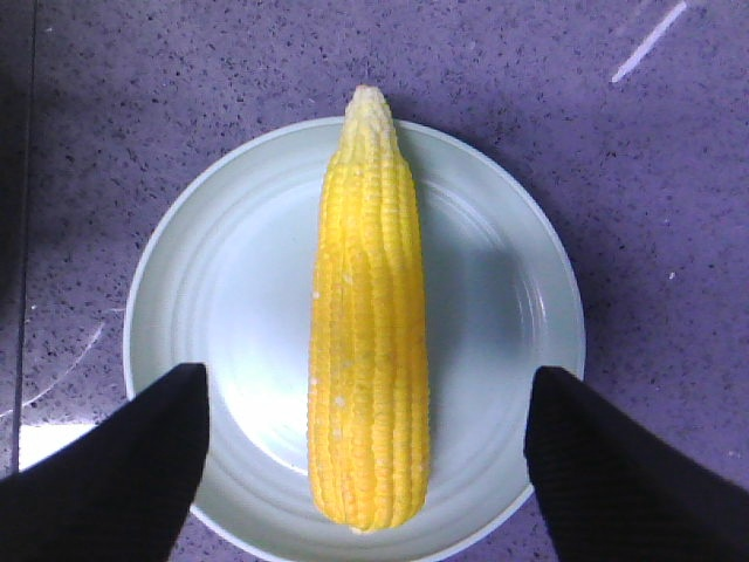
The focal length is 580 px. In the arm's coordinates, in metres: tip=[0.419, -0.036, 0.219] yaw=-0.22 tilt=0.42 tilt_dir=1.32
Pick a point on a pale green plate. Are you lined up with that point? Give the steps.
Pale green plate: pixel (492, 305)
Going straight down, the gripper lands at: (367, 353)
Gap right in the picture ≈ 0.057 m
Gap up in the picture ≈ 0.018 m
Picture right, in the arm's axes = (cos(yaw), sin(yaw)) = (cos(-0.22), sin(-0.22)) = (0.976, -0.218)
Picture up, in the arm's axes = (-sin(yaw), cos(yaw)) = (0.218, 0.976)
Move = gap right × picture right + gap up × picture up = 0.057 × (0.976, -0.218) + 0.018 × (0.218, 0.976) = (0.060, 0.005) m
Target = tip + move = (0.419, -0.036) + (0.060, 0.005) = (0.479, -0.031) m
Distance to move = √(0.060² + 0.005²) = 0.060 m
Lined up (within 0.02 m)? 0.060 ≥ 0.02, so no
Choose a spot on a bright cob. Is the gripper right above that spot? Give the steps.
Bright cob: pixel (364, 234)
Going straight down, the gripper lands at: (367, 353)
Gap right in the picture ≈ -0.002 m
Gap up in the picture ≈ 0.046 m
Picture right, in the arm's axes = (cos(yaw), sin(yaw)) = (cos(-0.22), sin(-0.22)) = (0.976, -0.218)
Picture up, in the arm's axes = (-sin(yaw), cos(yaw)) = (0.218, 0.976)
Move = gap right × picture right + gap up × picture up = -0.002 × (0.976, -0.218) + 0.046 × (0.218, 0.976) = (0.008, 0.045) m
Target = tip + move = (0.419, -0.036) + (0.008, 0.045) = (0.427, 0.009) m
Distance to move = √(0.008² + 0.045²) = 0.046 m
Lined up (within 0.02 m)? 0.046 ≥ 0.02, so no
